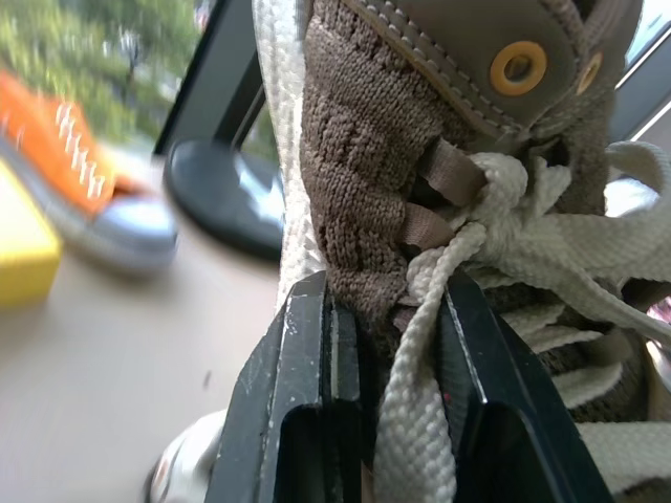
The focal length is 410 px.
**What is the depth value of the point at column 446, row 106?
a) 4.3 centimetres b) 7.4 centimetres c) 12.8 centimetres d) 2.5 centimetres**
b) 7.4 centimetres

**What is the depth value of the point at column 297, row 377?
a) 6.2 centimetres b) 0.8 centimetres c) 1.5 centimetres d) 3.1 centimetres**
a) 6.2 centimetres

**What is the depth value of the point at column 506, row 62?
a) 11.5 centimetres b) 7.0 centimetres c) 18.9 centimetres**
b) 7.0 centimetres

